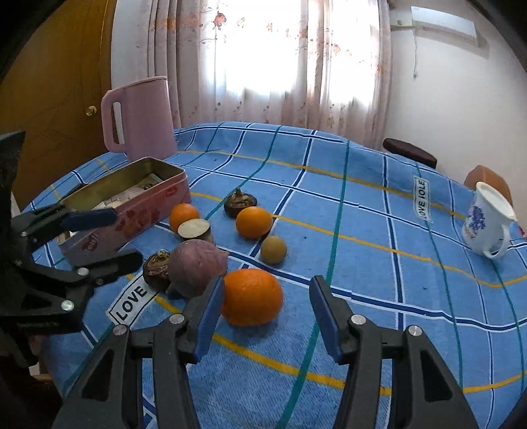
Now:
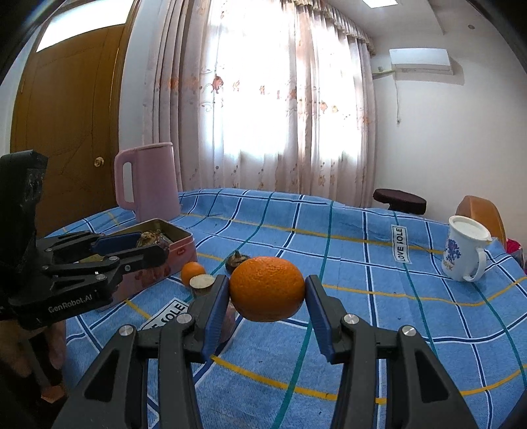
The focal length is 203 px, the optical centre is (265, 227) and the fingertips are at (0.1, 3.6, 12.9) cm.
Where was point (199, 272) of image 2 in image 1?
[191, 216]
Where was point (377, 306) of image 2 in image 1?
[402, 269]
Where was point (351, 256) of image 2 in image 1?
[370, 204]
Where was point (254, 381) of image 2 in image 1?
[257, 364]
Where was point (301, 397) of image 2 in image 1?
[314, 386]
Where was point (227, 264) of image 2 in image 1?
[226, 204]
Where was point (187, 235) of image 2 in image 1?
[180, 172]
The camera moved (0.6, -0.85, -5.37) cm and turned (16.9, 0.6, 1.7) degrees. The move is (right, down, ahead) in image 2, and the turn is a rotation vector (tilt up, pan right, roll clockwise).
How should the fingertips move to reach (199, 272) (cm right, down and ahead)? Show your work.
In image 1: (191, 216)
Lens distortion: too large to triangulate
Depth ≈ 25.8 cm
Right of the camera ≈ -9.0 cm
Down from the camera ≈ 6.1 cm
From the fingertips = (right, down, depth) - fingertips = (-9.0, 6.1, 25.8) - (0.1, 3.6, 12.9) = (-9.1, 2.5, 12.9) cm
Between the fingers? no
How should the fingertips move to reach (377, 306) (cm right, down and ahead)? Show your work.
In image 1: (402, 269)
Lens distortion: too large to triangulate
Depth ≈ 21.6 cm
Right of the camera ≈ 14.3 cm
Down from the camera ≈ 10.1 cm
From the fingertips = (right, down, depth) - fingertips = (14.3, 10.1, 21.6) - (0.1, 3.6, 12.9) = (14.2, 6.5, 8.7) cm
Between the fingers? no
